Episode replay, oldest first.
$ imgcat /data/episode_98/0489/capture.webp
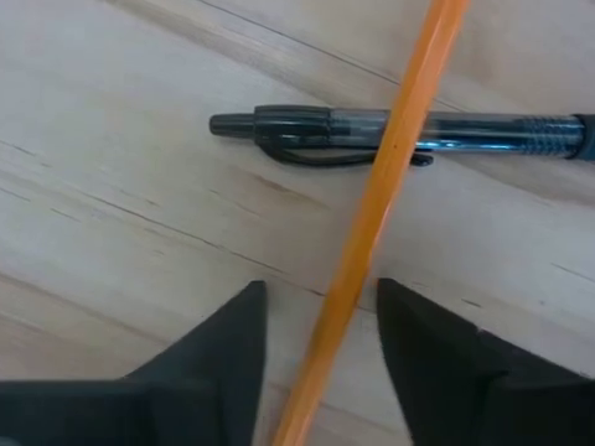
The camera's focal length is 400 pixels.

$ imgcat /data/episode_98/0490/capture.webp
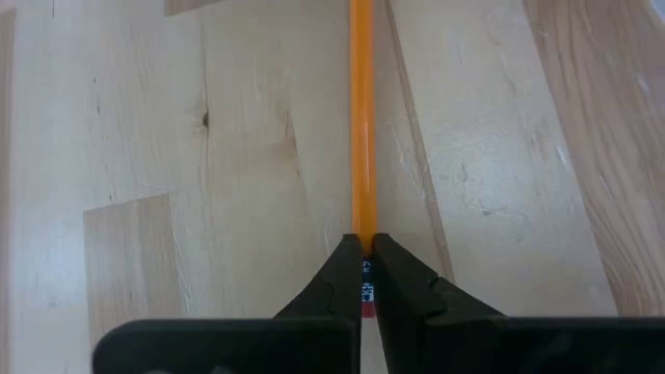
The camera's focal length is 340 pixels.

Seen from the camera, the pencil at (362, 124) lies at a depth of 9.7 cm.
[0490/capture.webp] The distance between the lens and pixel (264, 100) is 10.2 cm.
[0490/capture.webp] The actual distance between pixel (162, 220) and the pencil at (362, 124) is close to 6.7 cm.
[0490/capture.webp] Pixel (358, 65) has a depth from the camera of 9.9 cm.
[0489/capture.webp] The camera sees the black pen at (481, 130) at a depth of 9.9 cm.
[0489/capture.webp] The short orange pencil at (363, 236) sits 9.8 cm from the camera.
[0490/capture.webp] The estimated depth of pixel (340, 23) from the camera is 10.2 cm.
